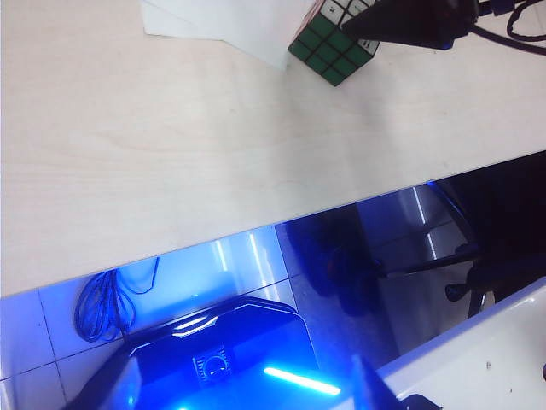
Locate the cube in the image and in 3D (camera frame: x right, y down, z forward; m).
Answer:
[328, 47], at (0.041, -0.133, 0.326)

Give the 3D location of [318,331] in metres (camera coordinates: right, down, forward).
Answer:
(0.108, 0.354, 1.093)

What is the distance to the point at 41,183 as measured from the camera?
0.26 m

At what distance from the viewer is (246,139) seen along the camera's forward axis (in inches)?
12.74

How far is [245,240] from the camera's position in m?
1.04

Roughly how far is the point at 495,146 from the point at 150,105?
1.232ft

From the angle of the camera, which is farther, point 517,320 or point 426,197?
point 426,197

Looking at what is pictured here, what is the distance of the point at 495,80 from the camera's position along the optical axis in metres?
0.46

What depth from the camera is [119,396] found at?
0.289 feet

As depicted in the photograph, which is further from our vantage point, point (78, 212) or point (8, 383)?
point (8, 383)

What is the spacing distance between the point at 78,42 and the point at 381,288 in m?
1.09

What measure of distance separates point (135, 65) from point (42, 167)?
10.1 centimetres

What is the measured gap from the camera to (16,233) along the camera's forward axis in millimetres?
250

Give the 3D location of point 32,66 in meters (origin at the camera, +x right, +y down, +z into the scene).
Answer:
(-0.171, -0.096, 0.268)

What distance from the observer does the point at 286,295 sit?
1.06 metres

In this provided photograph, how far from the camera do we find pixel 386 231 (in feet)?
4.10

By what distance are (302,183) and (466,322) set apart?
227 millimetres

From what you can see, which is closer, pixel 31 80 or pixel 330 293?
pixel 31 80
